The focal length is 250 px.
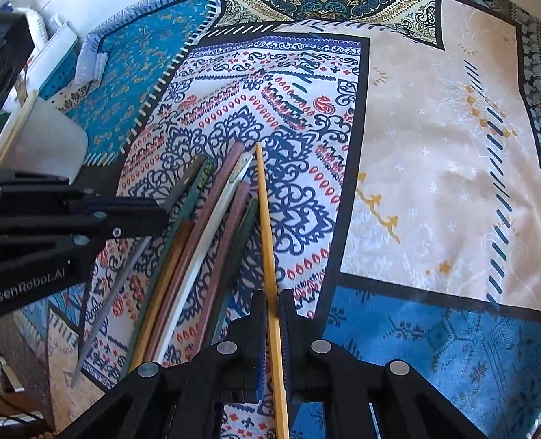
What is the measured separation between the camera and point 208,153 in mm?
160

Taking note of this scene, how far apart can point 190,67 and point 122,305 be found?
0.210 m

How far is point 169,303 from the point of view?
133 mm

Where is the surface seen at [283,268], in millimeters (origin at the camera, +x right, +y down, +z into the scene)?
(7, 25, 128)

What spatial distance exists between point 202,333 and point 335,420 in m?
0.100

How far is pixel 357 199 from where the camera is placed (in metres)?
0.127

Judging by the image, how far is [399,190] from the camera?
124 millimetres

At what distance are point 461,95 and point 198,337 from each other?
0.810ft

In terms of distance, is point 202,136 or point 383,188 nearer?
point 383,188

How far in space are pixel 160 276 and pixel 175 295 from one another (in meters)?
0.016

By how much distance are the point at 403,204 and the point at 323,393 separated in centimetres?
10.2

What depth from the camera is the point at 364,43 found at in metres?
0.160

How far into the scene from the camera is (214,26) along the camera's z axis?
21.6 centimetres

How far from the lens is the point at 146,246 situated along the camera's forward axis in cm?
15.2

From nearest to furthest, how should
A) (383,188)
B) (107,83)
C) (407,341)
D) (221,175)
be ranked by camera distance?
1. (407,341)
2. (383,188)
3. (221,175)
4. (107,83)

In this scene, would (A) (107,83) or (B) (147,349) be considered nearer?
(B) (147,349)

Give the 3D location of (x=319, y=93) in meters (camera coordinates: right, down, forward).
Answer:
(0.033, -0.087, 0.155)

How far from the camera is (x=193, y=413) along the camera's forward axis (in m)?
0.048

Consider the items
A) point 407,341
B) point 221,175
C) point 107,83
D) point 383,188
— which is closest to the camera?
point 407,341

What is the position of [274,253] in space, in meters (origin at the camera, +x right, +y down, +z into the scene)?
(0.002, 0.018, 0.131)

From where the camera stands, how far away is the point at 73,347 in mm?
144

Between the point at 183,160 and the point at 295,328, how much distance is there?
13.2 centimetres
